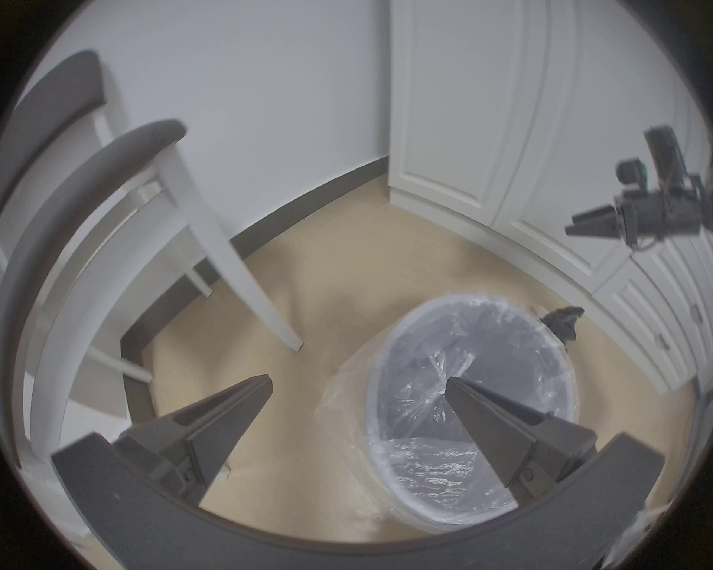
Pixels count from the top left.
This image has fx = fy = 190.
[INFO] pixel (422, 189) z-depth: 601 mm
[INFO] distance camera to pixel (503, 163): 365 mm
[INFO] line length pixel (503, 163) to pixel (527, 268): 342 mm
[INFO] Distance (pixel (219, 300), pixel (482, 136)): 876 mm
[INFO] depth to pixel (195, 351): 412 mm
[INFO] depth to pixel (527, 268): 494 mm
